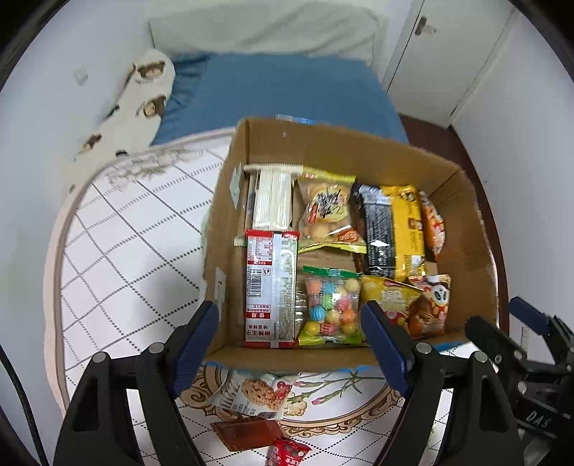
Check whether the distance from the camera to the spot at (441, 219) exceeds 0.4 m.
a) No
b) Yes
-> a
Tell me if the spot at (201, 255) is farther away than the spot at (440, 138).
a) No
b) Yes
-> a
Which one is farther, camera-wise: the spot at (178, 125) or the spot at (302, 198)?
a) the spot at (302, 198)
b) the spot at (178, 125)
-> b
